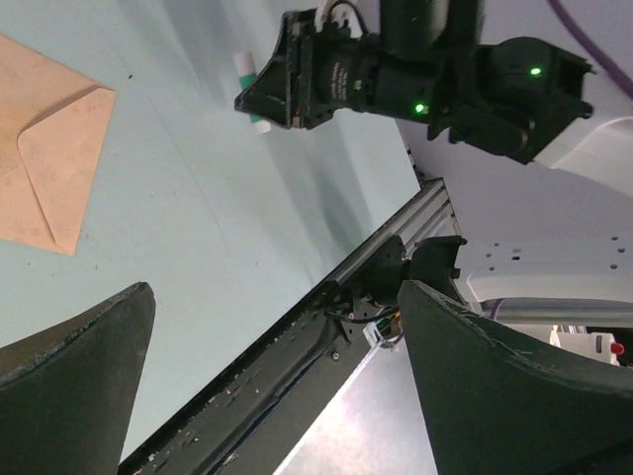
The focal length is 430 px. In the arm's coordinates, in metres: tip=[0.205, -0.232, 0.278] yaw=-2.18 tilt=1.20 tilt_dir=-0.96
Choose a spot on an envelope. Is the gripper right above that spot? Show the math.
Envelope: at (13, 157)
Spot straight below the gripper: (61, 309)
Gap right in the picture ≈ -0.047 m
Gap up in the picture ≈ 0.120 m
Picture right, in the arm's axes = (cos(yaw), sin(yaw)) = (cos(-2.18), sin(-2.18)) = (-0.572, -0.820)
Picture up, in the arm's axes = (-sin(yaw), cos(yaw)) = (0.820, -0.572)
Move = gap right × picture right + gap up × picture up = -0.047 × (-0.572, -0.820) + 0.120 × (0.820, -0.572) = (0.125, -0.030) m
Goal = tip + move = (0.205, -0.232) + (0.125, -0.030) = (0.330, -0.262) m
Length of the move = √(0.125² + (-0.030)²) = 0.129 m
Lined up (within 0.02 m)? 0.129 ≥ 0.02, so no
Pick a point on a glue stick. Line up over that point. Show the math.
Glue stick: at (243, 59)
Spot straight below the gripper: (61, 309)
Gap right in the picture ≈ 0.148 m
Gap up in the picture ≈ 0.272 m
Picture right, in the arm's axes = (cos(yaw), sin(yaw)) = (cos(-2.18), sin(-2.18)) = (-0.572, -0.820)
Picture up, in the arm's axes = (-sin(yaw), cos(yaw)) = (0.820, -0.572)
Move = gap right × picture right + gap up × picture up = 0.148 × (-0.572, -0.820) + 0.272 × (0.820, -0.572) = (0.138, -0.277) m
Goal = tip + move = (0.205, -0.232) + (0.138, -0.277) = (0.343, -0.509) m
Length of the move = √(0.138² + (-0.277)²) = 0.309 m
Lined up to begin with (within 0.02 m)? 0.309 ≥ 0.02, so no
